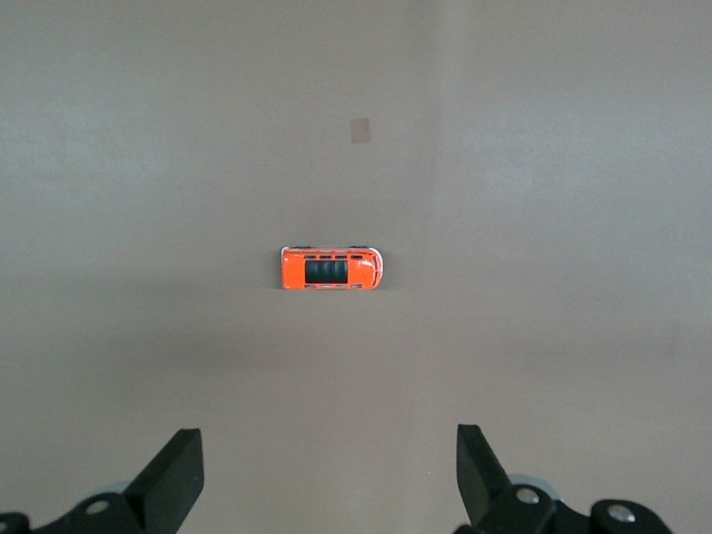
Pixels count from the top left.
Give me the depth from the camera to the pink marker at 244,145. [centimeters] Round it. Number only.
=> not in this picture
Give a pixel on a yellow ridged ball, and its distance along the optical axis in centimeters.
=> not found
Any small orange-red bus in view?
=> yes
